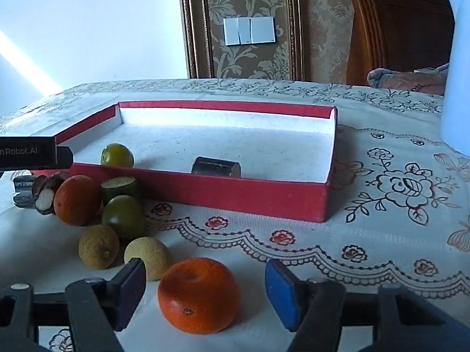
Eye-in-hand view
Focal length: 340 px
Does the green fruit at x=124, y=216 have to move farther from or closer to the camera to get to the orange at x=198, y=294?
Closer
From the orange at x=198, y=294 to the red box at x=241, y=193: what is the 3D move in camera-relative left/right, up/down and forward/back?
1.2 inches to the right; 1.9 inches up; 3.8 inches forward
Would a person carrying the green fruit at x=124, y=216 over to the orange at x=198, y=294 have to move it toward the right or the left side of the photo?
Right
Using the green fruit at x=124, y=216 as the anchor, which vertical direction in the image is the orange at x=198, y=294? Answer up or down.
Down
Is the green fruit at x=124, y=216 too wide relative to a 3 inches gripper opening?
No
